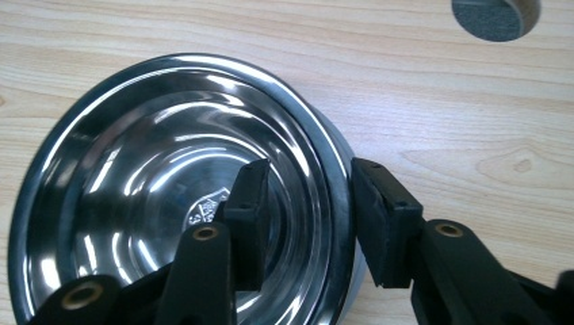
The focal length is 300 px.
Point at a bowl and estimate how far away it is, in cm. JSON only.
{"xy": [137, 197], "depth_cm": 14.7}
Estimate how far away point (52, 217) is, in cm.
10.9
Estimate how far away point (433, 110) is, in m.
0.166
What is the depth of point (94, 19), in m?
0.201
